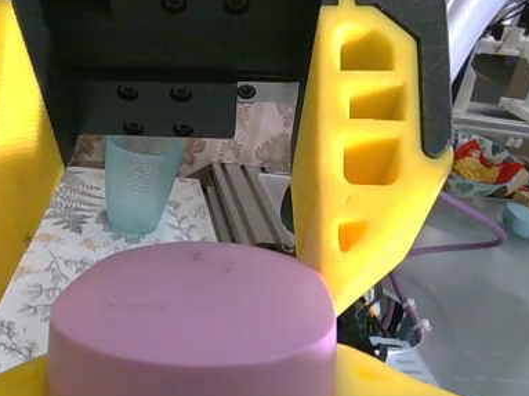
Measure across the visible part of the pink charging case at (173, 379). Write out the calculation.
Physical size ≈ 3.6 cm
Edges: (49, 379), (334, 379)
Size in the image = 334 - 49 = 285 px
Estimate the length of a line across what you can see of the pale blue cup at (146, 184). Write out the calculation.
Physical size ≈ 6.6 cm
Edges: (105, 184), (171, 184)
Size in the image = 171 - 105 = 66 px
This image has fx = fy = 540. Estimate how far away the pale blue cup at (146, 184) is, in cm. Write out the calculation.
Distance from the camera = focal length * physical size / size in the image = 540 * 6.6 / 66 = 54.0 cm
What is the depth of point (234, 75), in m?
0.156
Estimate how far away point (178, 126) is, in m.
0.171
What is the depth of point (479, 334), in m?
0.508
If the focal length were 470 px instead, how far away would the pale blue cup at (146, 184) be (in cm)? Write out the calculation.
Distance from the camera = focal length * physical size / size in the image = 470 * 6.6 / 66 = 47.0 cm
